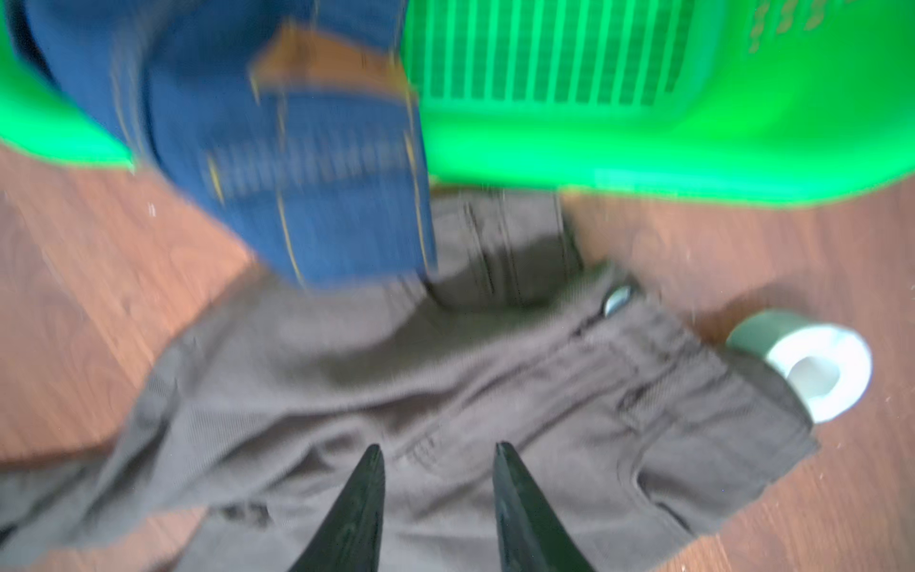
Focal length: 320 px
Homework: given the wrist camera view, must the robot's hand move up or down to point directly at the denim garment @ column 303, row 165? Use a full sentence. Going by the hand-eye camera, the hand must shift toward the denim garment up.
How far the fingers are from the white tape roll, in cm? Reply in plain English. Straight-line range from the fingertips to the white tape roll: 21.8 centimetres.
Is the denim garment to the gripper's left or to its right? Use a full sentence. The side of the gripper that the denim garment is on is the left.
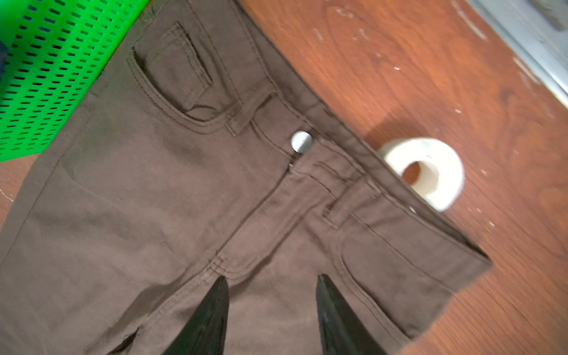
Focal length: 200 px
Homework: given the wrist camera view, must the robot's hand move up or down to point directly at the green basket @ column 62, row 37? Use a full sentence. Going by the hand-eye camera, the hand must shift toward the green basket up.
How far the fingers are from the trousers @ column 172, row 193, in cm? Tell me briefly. Straight-line range from the fingertips to the trousers: 16.4 centimetres.
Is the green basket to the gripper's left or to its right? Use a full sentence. The side of the gripper that the green basket is on is the left.
